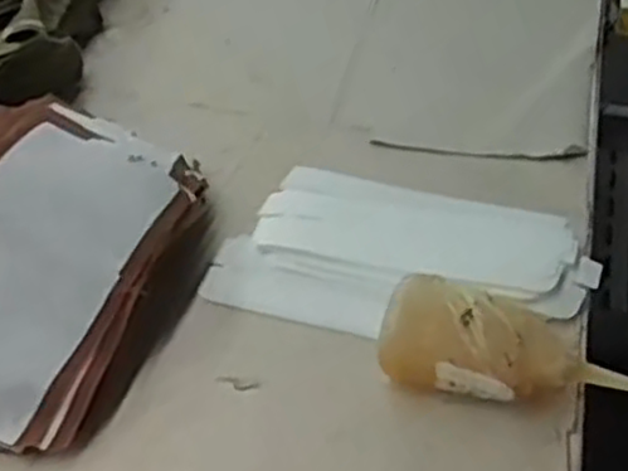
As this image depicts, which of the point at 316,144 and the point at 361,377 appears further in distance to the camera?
the point at 316,144

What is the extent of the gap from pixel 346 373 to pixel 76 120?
0.975ft

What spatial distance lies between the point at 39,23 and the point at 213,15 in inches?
8.79

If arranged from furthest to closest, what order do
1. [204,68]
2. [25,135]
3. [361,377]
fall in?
[204,68] → [25,135] → [361,377]

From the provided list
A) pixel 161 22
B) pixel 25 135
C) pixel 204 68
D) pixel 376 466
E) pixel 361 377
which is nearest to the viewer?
pixel 376 466

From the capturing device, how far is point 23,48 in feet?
2.590

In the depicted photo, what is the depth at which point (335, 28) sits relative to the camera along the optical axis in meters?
0.990

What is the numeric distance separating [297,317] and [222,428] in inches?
4.26

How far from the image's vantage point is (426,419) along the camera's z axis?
0.521 meters

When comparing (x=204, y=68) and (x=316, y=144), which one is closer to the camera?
(x=316, y=144)

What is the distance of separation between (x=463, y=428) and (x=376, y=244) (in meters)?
0.175

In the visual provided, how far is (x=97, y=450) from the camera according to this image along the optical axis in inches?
20.76

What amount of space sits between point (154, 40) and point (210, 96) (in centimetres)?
14.5

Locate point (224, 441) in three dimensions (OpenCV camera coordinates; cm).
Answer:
(-5.2, 12.2, 52.6)

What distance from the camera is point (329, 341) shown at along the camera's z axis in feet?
1.919

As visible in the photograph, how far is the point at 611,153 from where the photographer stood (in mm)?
2259

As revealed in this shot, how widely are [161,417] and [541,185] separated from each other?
358mm

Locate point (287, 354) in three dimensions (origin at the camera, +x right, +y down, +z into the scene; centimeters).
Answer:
(-1.7, 7.9, 58.3)

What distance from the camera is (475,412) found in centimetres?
52.7

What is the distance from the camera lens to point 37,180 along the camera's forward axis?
614 millimetres

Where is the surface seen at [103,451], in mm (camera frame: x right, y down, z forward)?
(-122, 127, 525)

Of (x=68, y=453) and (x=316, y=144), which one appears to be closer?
(x=68, y=453)

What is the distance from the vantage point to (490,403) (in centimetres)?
52.8
